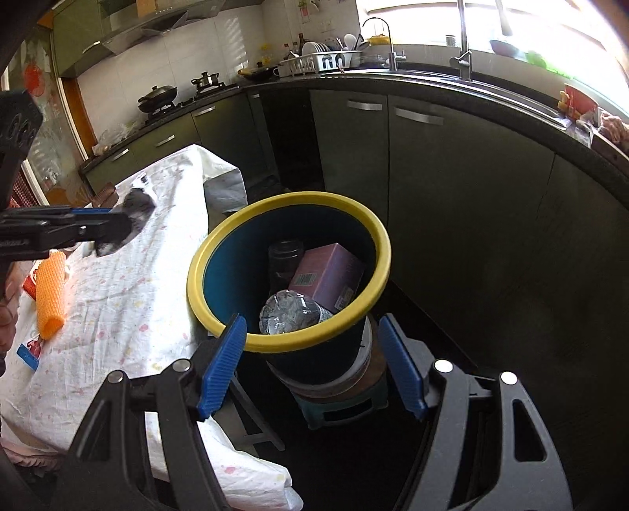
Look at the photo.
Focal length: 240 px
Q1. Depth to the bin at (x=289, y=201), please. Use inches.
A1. Close to 13 in.

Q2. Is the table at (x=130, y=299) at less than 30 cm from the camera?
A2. yes

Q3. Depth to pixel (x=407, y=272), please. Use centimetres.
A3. Roughly 77 cm.

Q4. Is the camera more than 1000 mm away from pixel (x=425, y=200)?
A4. no

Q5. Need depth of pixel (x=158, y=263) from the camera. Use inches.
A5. Depth: 8 in.

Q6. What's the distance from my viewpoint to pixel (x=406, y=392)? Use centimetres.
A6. Close to 7 cm.

